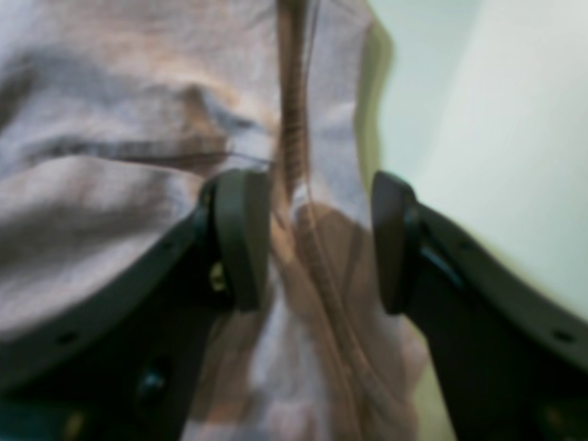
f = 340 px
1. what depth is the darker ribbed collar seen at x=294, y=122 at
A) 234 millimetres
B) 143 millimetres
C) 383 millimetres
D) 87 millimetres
B
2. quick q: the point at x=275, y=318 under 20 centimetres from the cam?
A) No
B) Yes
B
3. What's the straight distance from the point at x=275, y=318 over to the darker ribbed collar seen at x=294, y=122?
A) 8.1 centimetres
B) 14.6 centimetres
A
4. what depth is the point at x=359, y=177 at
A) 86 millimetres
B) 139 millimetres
B
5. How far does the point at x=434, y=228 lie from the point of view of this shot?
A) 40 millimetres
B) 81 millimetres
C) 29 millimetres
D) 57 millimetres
B
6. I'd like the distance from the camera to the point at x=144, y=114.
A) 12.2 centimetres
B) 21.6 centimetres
A
